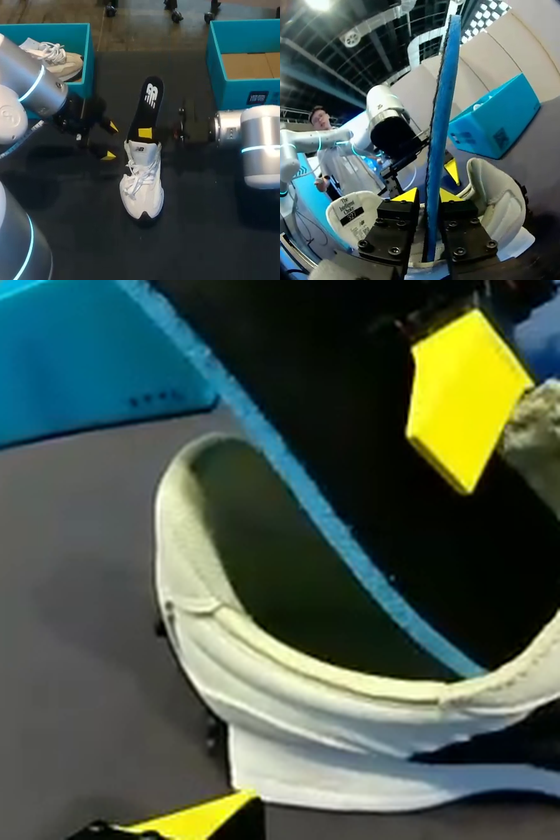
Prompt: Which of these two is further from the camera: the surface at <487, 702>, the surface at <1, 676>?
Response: the surface at <1, 676>

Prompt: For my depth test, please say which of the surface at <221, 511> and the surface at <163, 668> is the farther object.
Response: the surface at <163, 668>

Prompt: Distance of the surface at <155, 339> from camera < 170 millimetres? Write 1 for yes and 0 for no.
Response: 0

